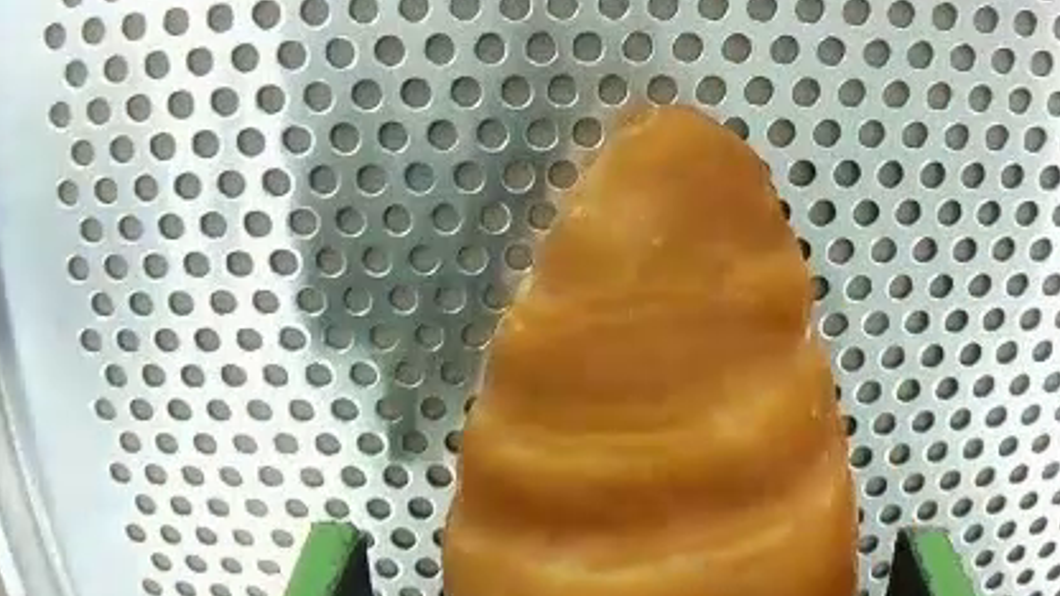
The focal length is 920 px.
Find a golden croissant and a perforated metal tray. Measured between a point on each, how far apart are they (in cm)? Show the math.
Golden croissant: at (653, 520), depth ≈ 12.6 cm
Perforated metal tray: at (279, 6), depth ≈ 13.8 cm
Offset across the image ≈ 9.9 cm
Depth offset = 13.8 - 12.6 = 1.2 cm
Straight-line distance = √(offset across the image² + depth offset²) = √(9.9² + 1.2²) = 10.0 cm
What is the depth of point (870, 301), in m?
0.164
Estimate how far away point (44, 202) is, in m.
0.144
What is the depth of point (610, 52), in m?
0.146
